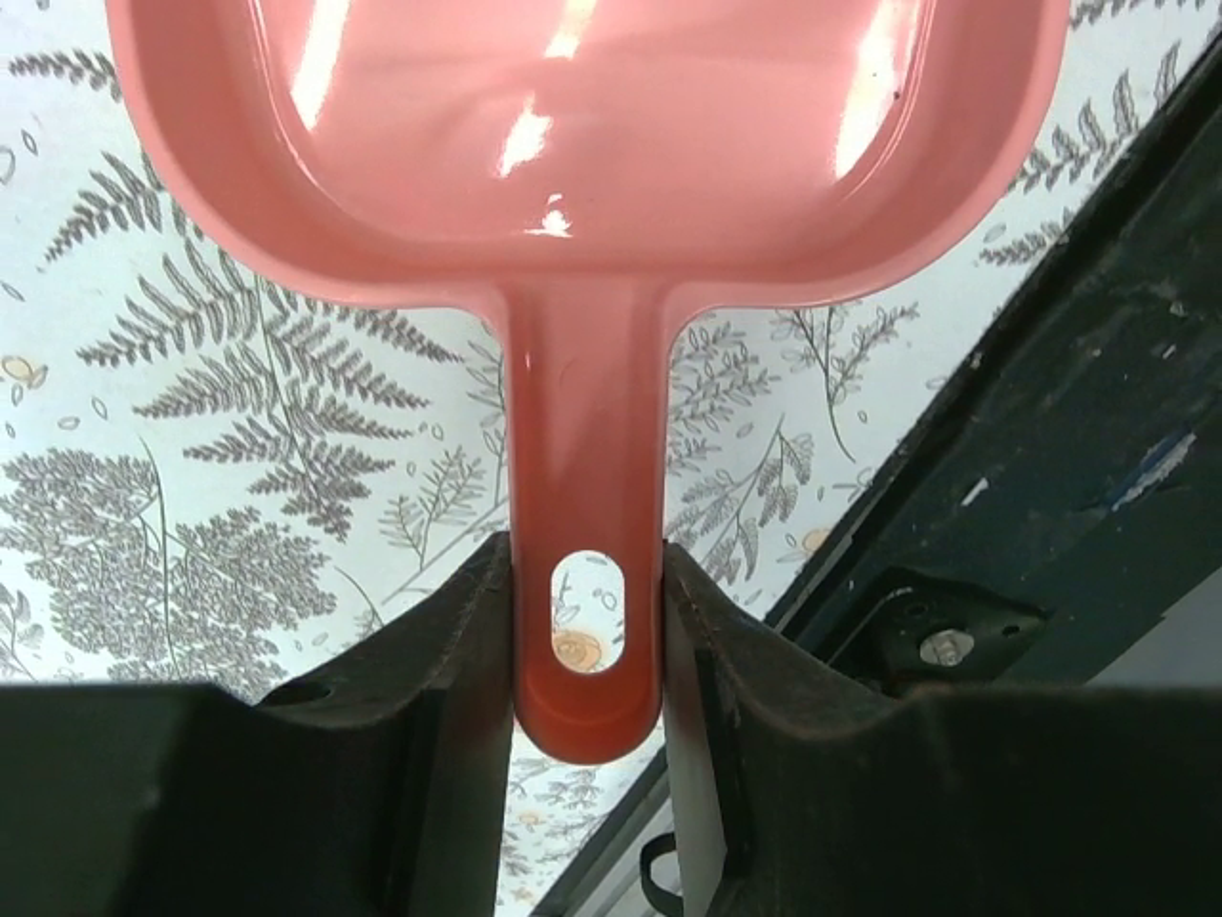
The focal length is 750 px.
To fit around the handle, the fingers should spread 25 mm.
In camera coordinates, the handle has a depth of 120 mm.
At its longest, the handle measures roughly 82 mm.
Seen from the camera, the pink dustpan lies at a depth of 148 mm.
